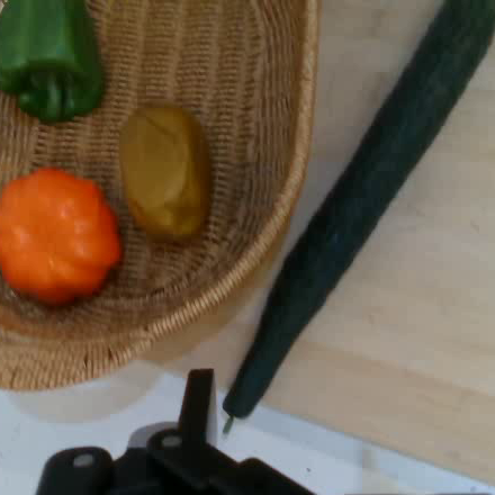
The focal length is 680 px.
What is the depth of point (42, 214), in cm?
41.3
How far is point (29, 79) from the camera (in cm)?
46.2
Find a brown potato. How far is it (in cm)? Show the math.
Position in the image: (165, 170)
Edges: (165, 105), (165, 240)
Size in the image = 240 - 105 = 135 px
Actual size ≈ 8.4 cm
Depth = focal length · actual size / size in the image = 680 · 8.4 / 135 = 42.3 cm
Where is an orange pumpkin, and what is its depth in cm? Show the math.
Position in the image: (55, 234)
Edges: (26, 175), (81, 297)
Size in the image = √((81 - 26)² + (297 - 175)²) = 134 px
Actual size ≈ 8.3 cm
Depth = focal length · actual size / size in the image = 680 · 8.3 / 134 = 42.1 cm
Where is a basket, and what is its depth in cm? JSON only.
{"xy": [273, 234], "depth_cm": 37.0}
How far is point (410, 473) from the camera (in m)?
0.40
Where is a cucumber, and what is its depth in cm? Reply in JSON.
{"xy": [371, 204], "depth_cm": 41.6}
